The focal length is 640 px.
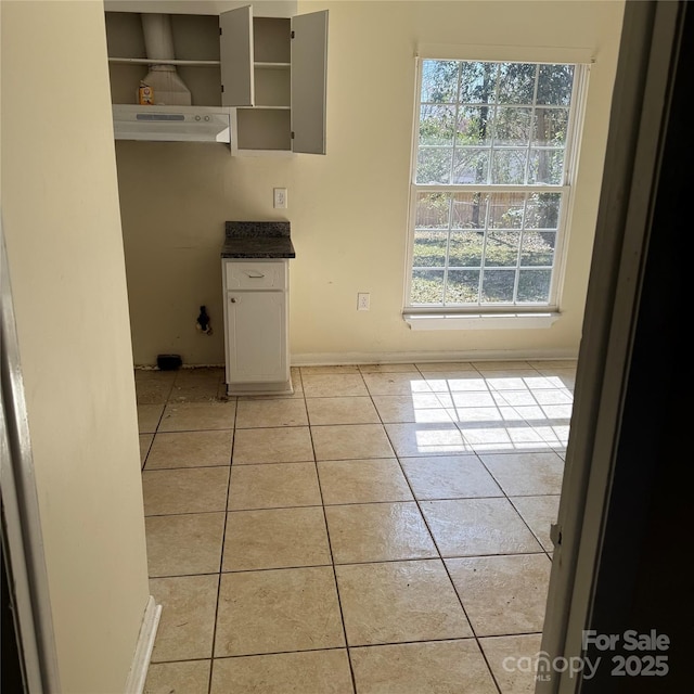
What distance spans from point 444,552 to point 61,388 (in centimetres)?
165

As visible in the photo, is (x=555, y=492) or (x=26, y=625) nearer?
(x=26, y=625)

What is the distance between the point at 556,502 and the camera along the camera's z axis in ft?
9.07

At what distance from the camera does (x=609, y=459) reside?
34.4 inches

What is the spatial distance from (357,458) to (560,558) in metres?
2.13

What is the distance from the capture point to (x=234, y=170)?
3.95 metres

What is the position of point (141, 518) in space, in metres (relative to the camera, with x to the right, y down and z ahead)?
(-0.61, 0.51, 1.91)

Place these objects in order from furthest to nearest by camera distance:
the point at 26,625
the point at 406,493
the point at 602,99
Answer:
the point at 602,99
the point at 406,493
the point at 26,625

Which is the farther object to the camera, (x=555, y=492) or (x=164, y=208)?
(x=164, y=208)

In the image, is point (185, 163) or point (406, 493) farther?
point (185, 163)

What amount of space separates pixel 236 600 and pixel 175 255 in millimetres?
2521

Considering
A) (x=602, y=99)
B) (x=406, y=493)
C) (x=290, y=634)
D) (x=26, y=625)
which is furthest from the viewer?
(x=602, y=99)

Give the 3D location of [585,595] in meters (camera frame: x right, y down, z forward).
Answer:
(0.35, 0.37, 0.94)

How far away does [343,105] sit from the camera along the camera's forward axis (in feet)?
12.8

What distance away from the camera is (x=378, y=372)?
14.1 ft

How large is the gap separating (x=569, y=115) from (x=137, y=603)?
3787 mm

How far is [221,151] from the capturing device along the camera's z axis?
3.90 metres

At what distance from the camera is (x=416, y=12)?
12.4 feet

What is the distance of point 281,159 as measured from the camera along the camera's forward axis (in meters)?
3.95

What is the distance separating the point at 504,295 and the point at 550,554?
2396 millimetres

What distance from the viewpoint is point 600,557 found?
0.91 metres

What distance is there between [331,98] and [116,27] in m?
1.26

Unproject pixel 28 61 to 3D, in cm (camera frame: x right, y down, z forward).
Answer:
(-52, -47, 105)
